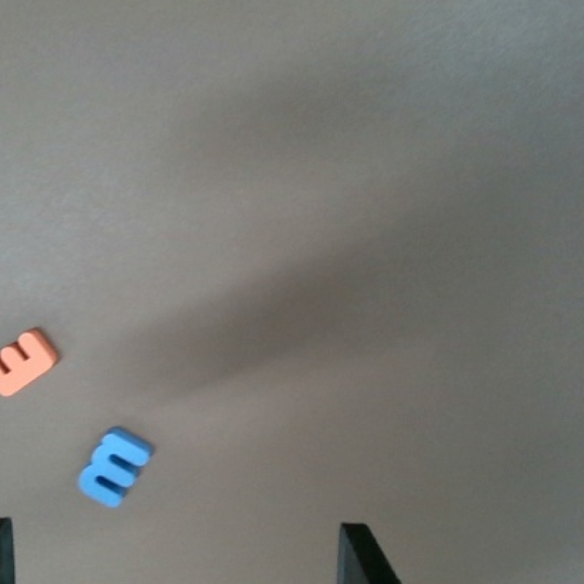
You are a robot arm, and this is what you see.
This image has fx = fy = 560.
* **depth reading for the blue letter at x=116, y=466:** 10.6 in
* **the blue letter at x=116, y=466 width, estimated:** 1.0 in
